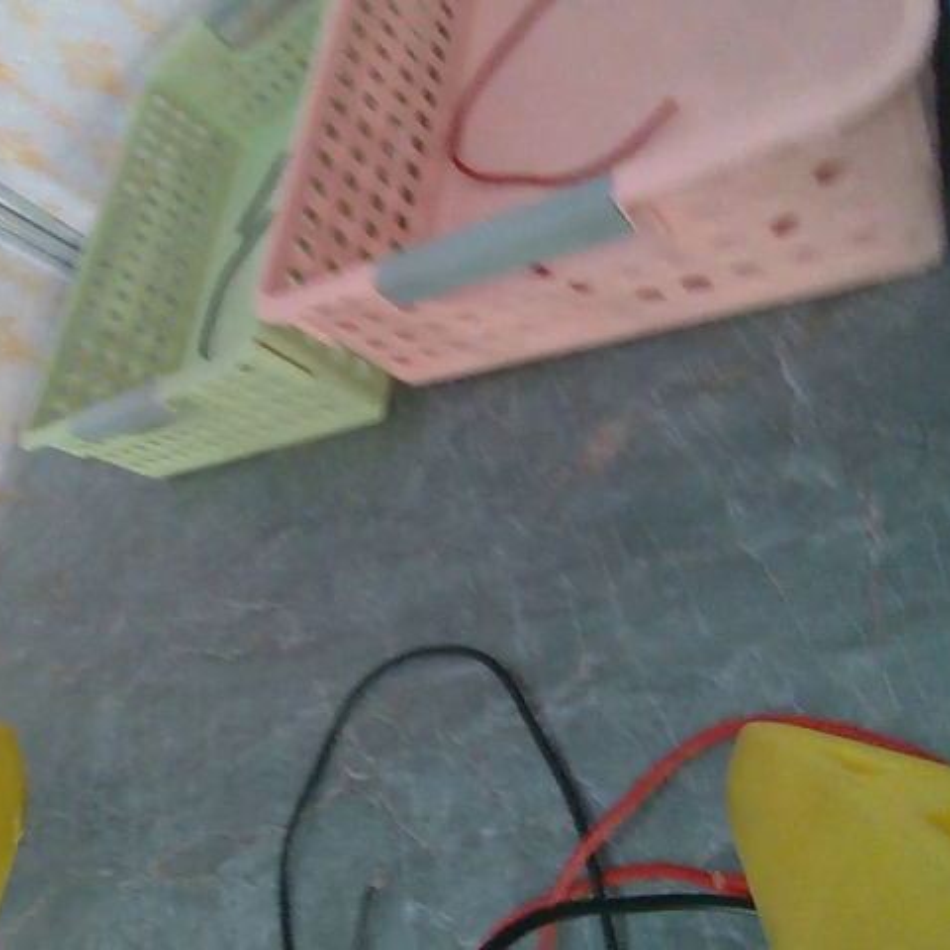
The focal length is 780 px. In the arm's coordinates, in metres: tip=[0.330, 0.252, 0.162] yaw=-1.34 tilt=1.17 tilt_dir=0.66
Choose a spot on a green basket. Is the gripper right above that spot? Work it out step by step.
Green basket: at (171, 380)
Where the gripper would land: (803, 838)
Offset right in the picture ≈ -0.167 m
Offset up in the picture ≈ 0.175 m
Picture right, in the arm's axes = (cos(yaw), sin(yaw)) = (cos(-1.34), sin(-1.34)) = (0.229, -0.973)
Picture up, in the arm's axes = (-sin(yaw), cos(yaw)) = (0.973, 0.229)
Move = offset right · picture right + offset up · picture up = -0.167 · (0.229, -0.973) + 0.175 · (0.973, 0.229) = (0.132, 0.203) m
Goal = tip + move = (0.330, 0.252) + (0.132, 0.203) = (0.462, 0.455) m
Length of the move = √(0.132² + 0.203²) = 0.242 m
Lined up (within 0.02 m)? 0.242 ≥ 0.02, so no
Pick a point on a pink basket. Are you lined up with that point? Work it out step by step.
Pink basket: at (786, 187)
Where the gripper would land: (803, 838)
Offset right in the picture ≈ 0.053 m, after correcting for the viewing angle (in raw pixels, the point is left of the landing spot)
Offset up in the picture ≈ 0.134 m
Picture right, in the arm's axes = (cos(yaw), sin(yaw)) = (cos(-1.34), sin(-1.34)) = (0.229, -0.973)
Picture up, in the arm's axes = (-sin(yaw), cos(yaw)) = (0.973, 0.229)
Move = offset right · picture right + offset up · picture up = 0.053 · (0.229, -0.973) + 0.134 · (0.973, 0.229) = (0.143, -0.021) m
Goal = tip + move = (0.330, 0.252) + (0.143, -0.021) = (0.473, 0.231) m
Length of the move = √(0.143² + (-0.021)²) = 0.145 m
Lined up (within 0.02 m)? 0.145 ≥ 0.02, so no
